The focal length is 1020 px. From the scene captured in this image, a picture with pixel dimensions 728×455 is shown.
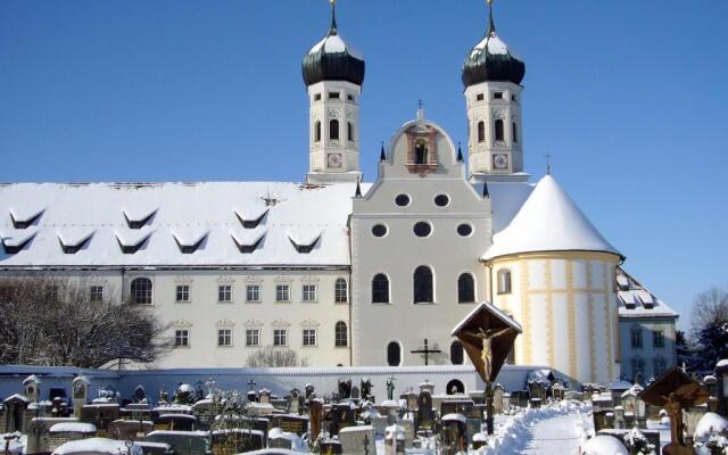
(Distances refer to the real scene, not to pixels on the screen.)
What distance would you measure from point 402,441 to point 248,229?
34638 mm

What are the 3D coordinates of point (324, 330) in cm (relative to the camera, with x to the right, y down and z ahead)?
(-196, 515, 5116)

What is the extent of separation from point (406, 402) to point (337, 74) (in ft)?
97.1

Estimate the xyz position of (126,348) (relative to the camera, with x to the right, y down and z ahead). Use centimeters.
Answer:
(-1086, 555, 4684)

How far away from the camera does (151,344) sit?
4997cm

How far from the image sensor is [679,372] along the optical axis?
63.2 ft

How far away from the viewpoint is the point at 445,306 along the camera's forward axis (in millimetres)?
49938

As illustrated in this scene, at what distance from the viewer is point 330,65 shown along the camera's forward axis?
5894 cm

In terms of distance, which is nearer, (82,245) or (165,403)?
(165,403)

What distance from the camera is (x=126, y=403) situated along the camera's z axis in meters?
38.7

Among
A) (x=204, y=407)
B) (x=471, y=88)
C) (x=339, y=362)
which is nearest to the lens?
(x=204, y=407)

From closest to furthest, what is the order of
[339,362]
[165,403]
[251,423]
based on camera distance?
1. [251,423]
2. [165,403]
3. [339,362]

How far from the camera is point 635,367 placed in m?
59.3

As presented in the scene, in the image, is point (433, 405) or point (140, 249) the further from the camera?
point (140, 249)

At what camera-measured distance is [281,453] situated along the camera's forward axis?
12812 mm

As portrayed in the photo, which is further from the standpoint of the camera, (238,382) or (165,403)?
(238,382)

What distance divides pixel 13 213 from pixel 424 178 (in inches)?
861

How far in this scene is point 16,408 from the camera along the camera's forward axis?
2773 cm

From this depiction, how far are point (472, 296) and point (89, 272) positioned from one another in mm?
19183

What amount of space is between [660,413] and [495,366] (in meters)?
8.79

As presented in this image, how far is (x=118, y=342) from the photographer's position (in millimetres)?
46375

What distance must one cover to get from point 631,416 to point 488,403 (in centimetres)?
481

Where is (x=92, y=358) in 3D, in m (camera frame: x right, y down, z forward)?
(-11.86, 5.74, 44.72)
